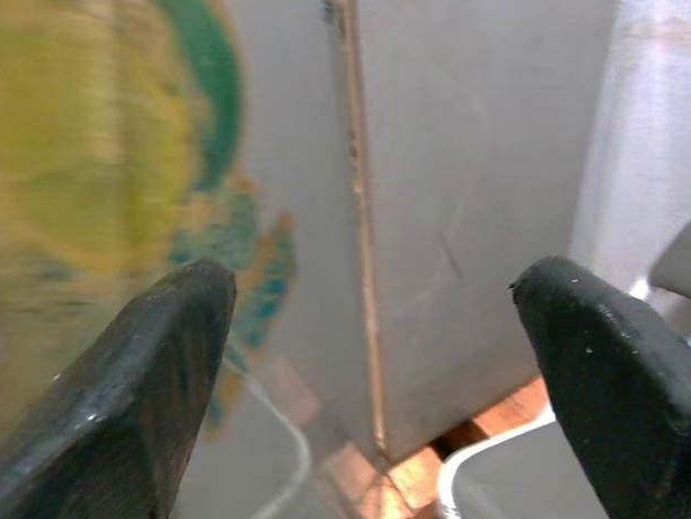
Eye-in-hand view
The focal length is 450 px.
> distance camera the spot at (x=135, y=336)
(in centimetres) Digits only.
6.6
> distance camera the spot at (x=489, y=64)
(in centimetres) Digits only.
52.9
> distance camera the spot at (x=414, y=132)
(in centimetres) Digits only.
52.2
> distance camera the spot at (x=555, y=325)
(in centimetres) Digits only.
8.7
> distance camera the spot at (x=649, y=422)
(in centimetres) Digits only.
6.4
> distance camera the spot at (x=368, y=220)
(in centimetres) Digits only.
54.8
